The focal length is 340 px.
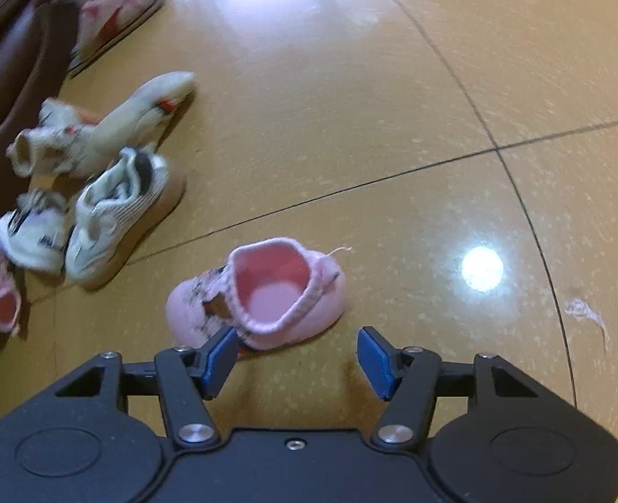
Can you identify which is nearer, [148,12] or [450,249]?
[450,249]

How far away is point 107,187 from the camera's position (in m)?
0.275

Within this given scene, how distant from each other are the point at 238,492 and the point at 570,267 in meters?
0.247

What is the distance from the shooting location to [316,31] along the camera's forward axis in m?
0.318

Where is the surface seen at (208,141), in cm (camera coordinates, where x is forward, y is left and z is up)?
(31.3, 9.9, 11.1)

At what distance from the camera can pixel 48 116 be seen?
1.164ft

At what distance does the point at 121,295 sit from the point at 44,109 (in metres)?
0.350

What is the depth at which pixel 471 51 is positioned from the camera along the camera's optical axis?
256 millimetres

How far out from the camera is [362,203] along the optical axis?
247 mm

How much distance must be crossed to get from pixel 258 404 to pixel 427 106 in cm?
27.3

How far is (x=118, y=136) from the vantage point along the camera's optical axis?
29.0cm

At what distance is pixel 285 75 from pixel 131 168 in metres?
0.176

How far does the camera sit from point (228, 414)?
23.1cm

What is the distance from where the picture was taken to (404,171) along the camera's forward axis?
244mm

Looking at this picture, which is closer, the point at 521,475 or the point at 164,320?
the point at 521,475

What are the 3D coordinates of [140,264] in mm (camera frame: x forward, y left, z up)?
(297, 162, -12)

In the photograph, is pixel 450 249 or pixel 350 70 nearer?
pixel 450 249
